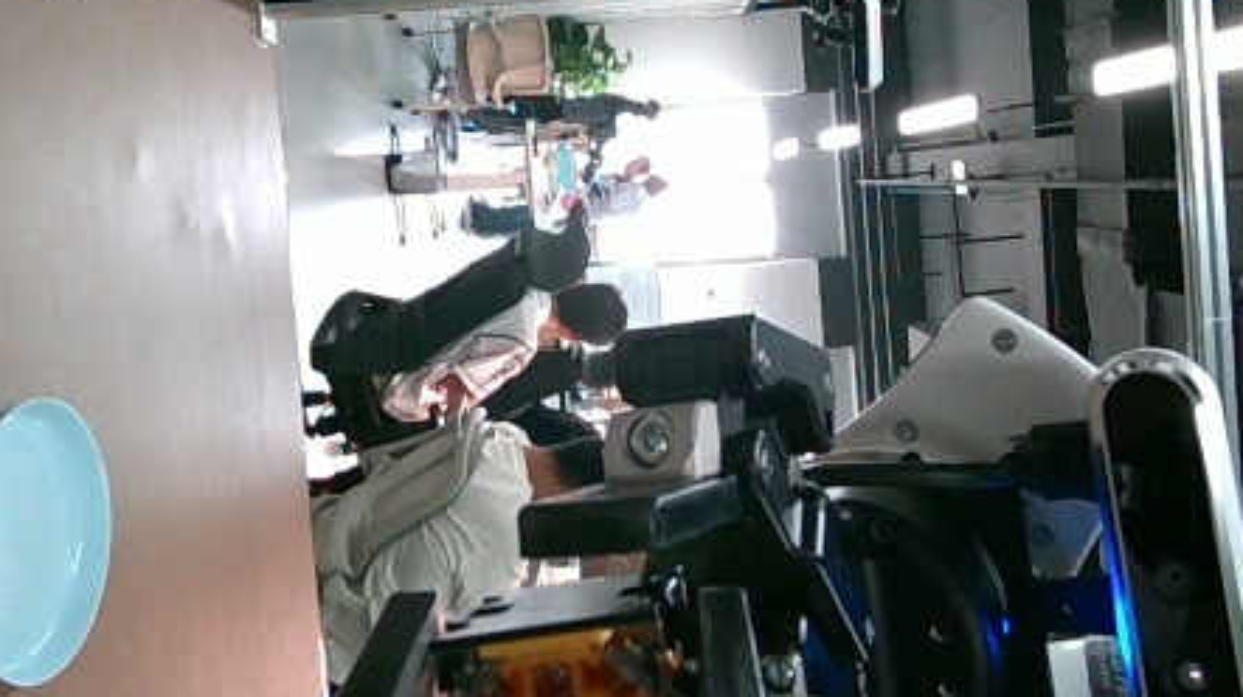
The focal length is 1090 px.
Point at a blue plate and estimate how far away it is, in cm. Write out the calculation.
Position in the image: (23, 515)
Edge pixels: (23, 403), (23, 684)
Size in the image = 684 - 403 = 281 px
Physical size ≈ 17.8 cm
Distance = focal length × physical size / size in the image = 1090 × 17.8 / 281 = 69.0 cm
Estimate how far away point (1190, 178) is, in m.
1.335
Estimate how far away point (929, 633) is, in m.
0.255
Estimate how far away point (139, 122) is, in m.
0.980
